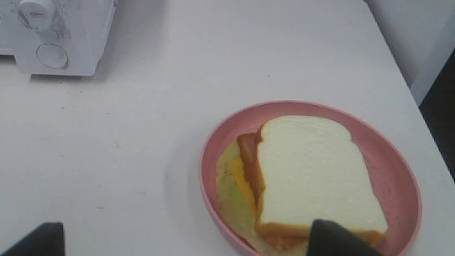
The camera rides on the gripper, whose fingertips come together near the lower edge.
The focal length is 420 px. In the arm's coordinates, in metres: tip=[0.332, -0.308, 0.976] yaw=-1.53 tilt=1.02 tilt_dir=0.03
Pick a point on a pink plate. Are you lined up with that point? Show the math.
Pink plate: at (401, 180)
Going straight down, the gripper lands: below the image
Offset right in the image ≈ 0.221 m
Offset up in the image ≈ 0.172 m
Image right, in the arm's axes = (cos(yaw), sin(yaw)) = (cos(-1.53), sin(-1.53)) = (0.041, -0.999)
Image up, in the arm's axes = (-sin(yaw), cos(yaw)) = (0.999, 0.041)
Move = offset right · image right + offset up · image up = 0.221 · (0.041, -0.999) + 0.172 · (0.999, 0.041) = (0.181, -0.214) m
Target = tip + move = (0.332, -0.308) + (0.181, -0.214) = (0.513, -0.522) m
Distance to move = √(0.181² + (-0.214)²) = 0.280 m
Lined up (within 0.02 m)? 0.280 ≥ 0.02, so no
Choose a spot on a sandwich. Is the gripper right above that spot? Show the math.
Sandwich: at (313, 180)
Going straight down, the gripper lands: below the image
Offset right in the image ≈ 0.124 m
Offset up in the image ≈ 0.154 m
Image right, in the arm's axes = (cos(yaw), sin(yaw)) = (cos(-1.53), sin(-1.53)) = (0.041, -0.999)
Image up, in the arm's axes = (-sin(yaw), cos(yaw)) = (0.999, 0.041)
Move = offset right · image right + offset up · image up = 0.124 · (0.041, -0.999) + 0.154 · (0.999, 0.041) = (0.159, -0.118) m
Target = tip + move = (0.332, -0.308) + (0.159, -0.118) = (0.491, -0.426) m
Distance to move = √(0.159² + (-0.118)²) = 0.198 m
Lined up (within 0.02 m)? 0.198 ≥ 0.02, so no
